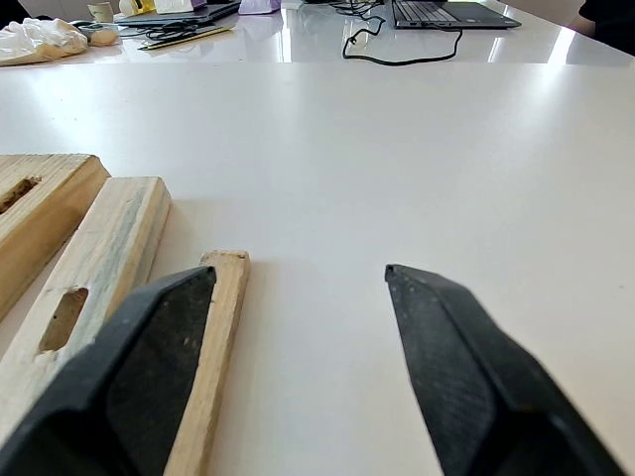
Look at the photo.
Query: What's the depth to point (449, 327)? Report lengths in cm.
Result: 6.5
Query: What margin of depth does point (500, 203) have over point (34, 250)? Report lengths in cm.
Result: 3.1
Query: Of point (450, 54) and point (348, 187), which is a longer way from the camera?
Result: point (450, 54)
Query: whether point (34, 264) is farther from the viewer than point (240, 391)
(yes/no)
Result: yes
